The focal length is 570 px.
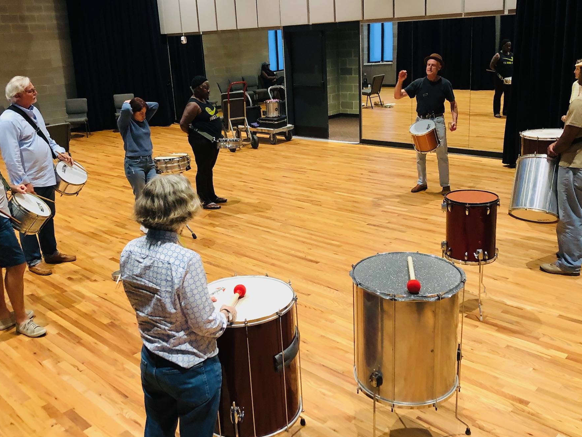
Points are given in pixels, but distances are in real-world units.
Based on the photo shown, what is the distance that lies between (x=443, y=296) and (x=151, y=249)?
1146mm

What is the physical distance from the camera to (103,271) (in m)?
4.91

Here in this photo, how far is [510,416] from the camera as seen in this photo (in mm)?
2841

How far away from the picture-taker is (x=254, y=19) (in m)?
10.5

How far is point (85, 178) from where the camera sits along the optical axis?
4.96 meters

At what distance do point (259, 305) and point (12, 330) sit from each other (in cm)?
246

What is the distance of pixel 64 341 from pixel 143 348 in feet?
6.24

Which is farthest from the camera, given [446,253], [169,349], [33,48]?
[33,48]

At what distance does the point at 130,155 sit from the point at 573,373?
3.77 meters

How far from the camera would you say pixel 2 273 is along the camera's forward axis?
4110 mm

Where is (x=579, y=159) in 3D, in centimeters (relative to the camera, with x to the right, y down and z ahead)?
(202, -41, 407)

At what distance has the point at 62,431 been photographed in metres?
2.87

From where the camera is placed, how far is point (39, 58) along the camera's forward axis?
12444 mm

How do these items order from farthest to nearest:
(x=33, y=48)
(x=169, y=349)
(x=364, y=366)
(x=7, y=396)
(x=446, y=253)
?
(x=33, y=48), (x=446, y=253), (x=7, y=396), (x=364, y=366), (x=169, y=349)

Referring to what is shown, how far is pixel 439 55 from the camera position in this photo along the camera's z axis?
8031mm

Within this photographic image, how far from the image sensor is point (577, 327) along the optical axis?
143 inches

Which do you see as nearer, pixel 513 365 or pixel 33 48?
pixel 513 365

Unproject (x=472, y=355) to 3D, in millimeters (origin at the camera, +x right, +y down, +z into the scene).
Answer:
(1066, 804, 3389)

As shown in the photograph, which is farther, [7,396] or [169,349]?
[7,396]

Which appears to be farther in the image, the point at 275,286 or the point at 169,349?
the point at 275,286

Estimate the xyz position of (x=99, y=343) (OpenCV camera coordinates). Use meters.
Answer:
(-1.26, 0.82, 3.72)

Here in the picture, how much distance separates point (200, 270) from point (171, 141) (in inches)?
365

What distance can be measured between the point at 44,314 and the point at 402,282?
292cm
